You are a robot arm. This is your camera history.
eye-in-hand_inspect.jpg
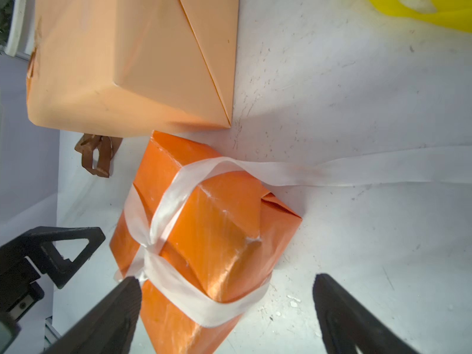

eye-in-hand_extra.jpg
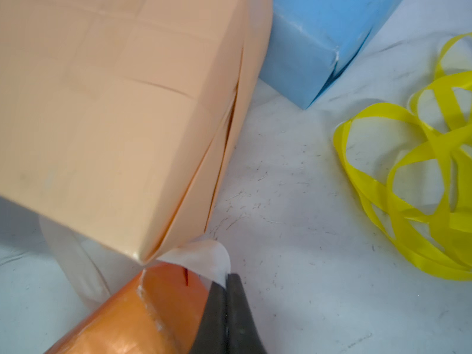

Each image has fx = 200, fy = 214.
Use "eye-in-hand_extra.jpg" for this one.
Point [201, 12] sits 7.8 centimeters from the camera.
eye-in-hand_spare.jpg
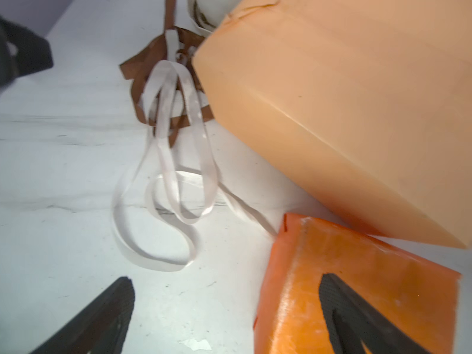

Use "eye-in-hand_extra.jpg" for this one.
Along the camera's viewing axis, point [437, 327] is 17.3 centimeters out.
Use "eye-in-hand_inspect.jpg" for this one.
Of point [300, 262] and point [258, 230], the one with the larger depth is point [300, 262].
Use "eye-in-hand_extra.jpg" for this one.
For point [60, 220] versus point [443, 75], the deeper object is point [443, 75].
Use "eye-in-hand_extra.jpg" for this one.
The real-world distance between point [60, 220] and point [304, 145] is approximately 19.8 centimeters.
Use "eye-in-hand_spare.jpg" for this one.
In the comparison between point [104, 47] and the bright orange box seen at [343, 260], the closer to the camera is the bright orange box seen at [343, 260].
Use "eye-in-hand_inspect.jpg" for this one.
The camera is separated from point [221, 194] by 13.1 centimeters.
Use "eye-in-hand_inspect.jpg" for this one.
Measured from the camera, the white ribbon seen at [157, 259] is 14.2 centimeters away.
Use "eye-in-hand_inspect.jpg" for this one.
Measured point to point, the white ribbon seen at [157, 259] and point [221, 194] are 6.7 centimeters apart.
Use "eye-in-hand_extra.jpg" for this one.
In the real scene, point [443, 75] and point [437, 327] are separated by 22.7 centimeters, point to point.
